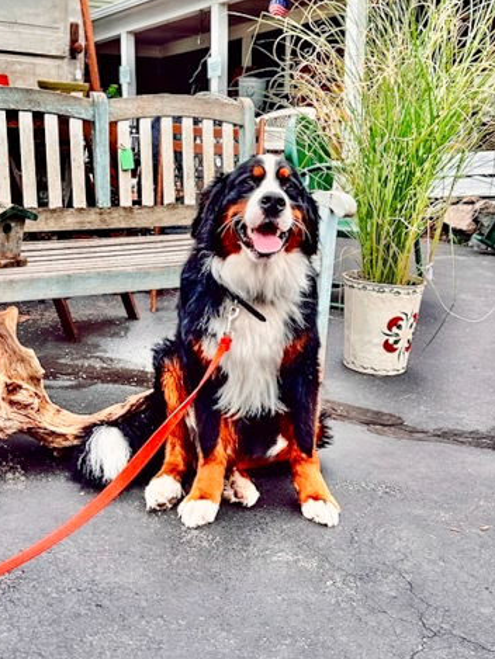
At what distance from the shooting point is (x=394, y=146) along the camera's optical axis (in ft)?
10.4

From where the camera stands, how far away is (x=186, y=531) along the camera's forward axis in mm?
2052

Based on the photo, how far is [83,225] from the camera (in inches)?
143

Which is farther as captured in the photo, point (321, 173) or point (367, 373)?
point (321, 173)

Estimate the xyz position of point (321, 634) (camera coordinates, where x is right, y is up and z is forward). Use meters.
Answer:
(0.15, -0.63, 1.64)

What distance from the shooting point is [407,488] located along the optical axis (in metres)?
2.41

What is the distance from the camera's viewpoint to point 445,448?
276cm

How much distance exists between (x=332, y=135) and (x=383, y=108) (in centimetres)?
46

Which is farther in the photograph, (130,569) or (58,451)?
(58,451)

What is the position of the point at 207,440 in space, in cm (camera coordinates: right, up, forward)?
(-11, -30, 213)

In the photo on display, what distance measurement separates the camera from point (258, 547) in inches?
78.5

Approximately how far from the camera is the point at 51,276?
2.78 metres

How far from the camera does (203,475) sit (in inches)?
85.2

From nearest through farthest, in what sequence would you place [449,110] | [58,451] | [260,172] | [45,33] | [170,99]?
[260,172] → [58,451] → [449,110] → [170,99] → [45,33]

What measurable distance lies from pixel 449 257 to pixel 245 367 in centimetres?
442

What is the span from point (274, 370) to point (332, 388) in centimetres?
128

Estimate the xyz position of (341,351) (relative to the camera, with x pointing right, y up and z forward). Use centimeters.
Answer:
(46, -11, 389)

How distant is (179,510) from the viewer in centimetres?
212

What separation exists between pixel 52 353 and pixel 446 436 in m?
1.93

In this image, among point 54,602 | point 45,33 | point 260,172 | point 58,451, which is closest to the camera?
point 54,602

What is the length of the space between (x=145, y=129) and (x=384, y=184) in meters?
1.27

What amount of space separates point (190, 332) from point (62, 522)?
2.05ft

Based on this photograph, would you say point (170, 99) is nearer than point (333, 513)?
No
